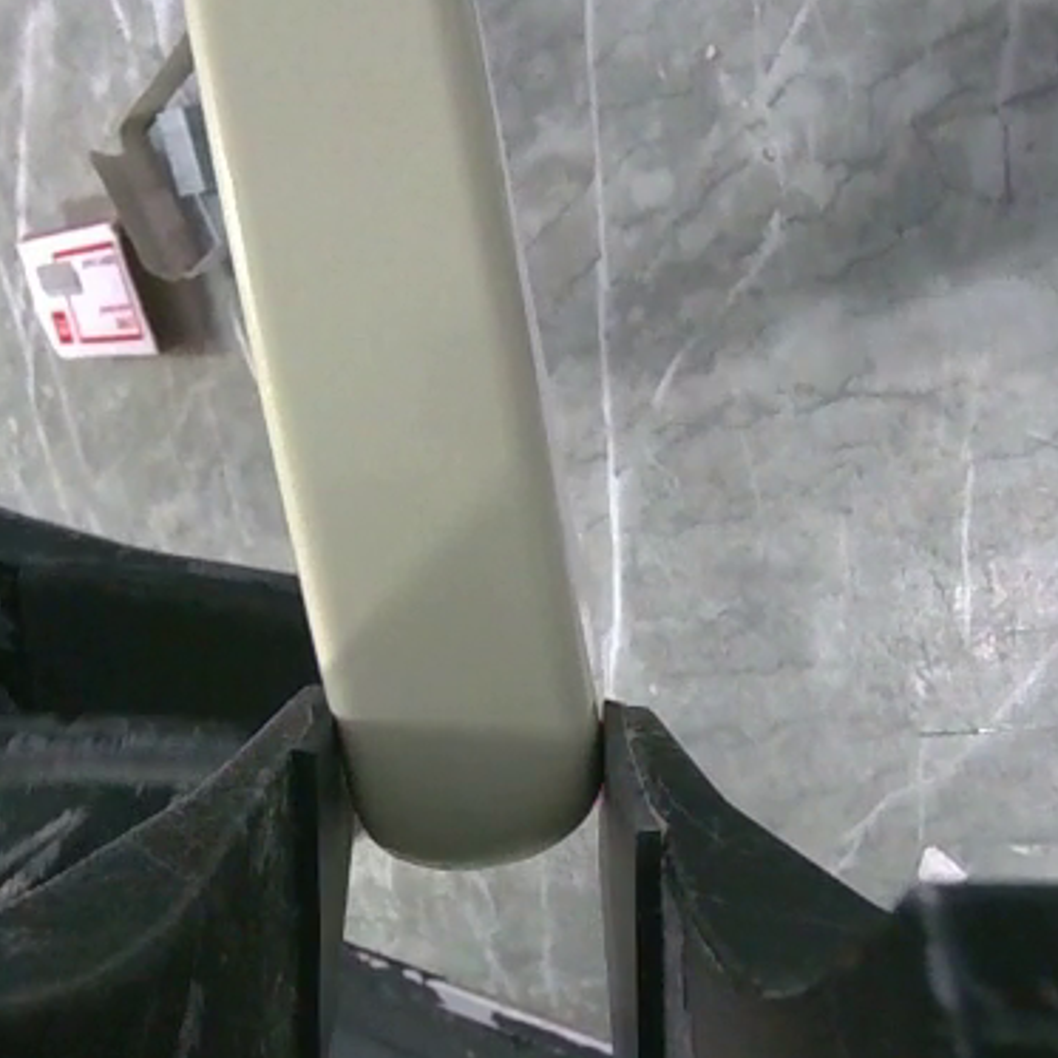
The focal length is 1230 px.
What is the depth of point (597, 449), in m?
0.25
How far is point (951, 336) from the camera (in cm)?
18.5
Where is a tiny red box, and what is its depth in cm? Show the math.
Position in the image: (89, 285)
Edges: (62, 231), (106, 357)
Apparent size = √((106 − 62)² + (357 − 231)²) = 133 px
Actual size ≈ 3.7 cm
Distance from the camera = focal length × actual size ÷ apparent size = 1230 × 3.7 ÷ 133 = 34.2 cm
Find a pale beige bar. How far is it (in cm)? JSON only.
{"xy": [404, 409], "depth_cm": 12.4}
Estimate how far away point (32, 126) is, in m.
0.37
